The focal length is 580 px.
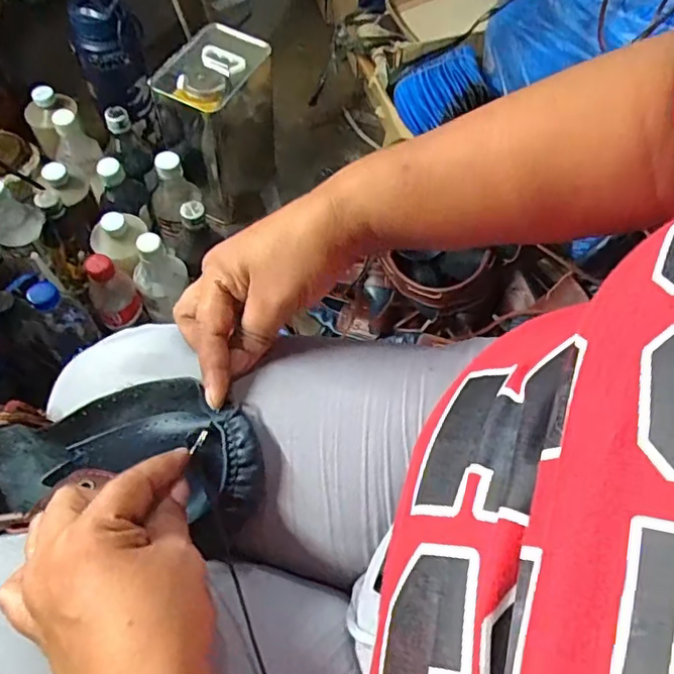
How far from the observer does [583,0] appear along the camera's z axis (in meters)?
0.59

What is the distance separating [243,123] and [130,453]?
739 mm

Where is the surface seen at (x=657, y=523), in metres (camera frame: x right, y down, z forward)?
(0.077, 0.044, 0.138)

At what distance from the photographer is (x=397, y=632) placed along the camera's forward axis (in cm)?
21.1

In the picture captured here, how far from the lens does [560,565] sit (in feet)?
0.49

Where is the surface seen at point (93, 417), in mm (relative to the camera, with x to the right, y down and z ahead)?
(-140, 46, 331)

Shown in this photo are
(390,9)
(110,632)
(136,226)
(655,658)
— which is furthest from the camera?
(390,9)

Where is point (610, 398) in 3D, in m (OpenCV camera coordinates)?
(0.075, 0.017, 0.159)

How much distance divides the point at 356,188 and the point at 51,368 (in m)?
0.59

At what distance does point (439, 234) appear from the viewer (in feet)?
1.07

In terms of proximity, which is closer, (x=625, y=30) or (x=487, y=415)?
(x=487, y=415)

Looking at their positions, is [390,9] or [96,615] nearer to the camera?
[96,615]

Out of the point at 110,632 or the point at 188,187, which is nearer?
the point at 110,632

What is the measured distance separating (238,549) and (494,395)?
204 millimetres

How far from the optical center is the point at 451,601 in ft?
0.64

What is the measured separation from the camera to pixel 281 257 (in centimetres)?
31.7

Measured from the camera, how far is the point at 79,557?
0.776 ft

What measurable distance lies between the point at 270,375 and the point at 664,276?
8.72 inches

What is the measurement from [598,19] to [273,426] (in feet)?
1.76

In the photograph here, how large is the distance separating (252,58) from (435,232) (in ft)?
1.96

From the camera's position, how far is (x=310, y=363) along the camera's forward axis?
34.8 cm

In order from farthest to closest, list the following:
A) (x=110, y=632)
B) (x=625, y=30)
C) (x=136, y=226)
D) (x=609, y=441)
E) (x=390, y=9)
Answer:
(x=390, y=9)
(x=136, y=226)
(x=625, y=30)
(x=110, y=632)
(x=609, y=441)

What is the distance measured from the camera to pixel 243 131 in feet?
3.08
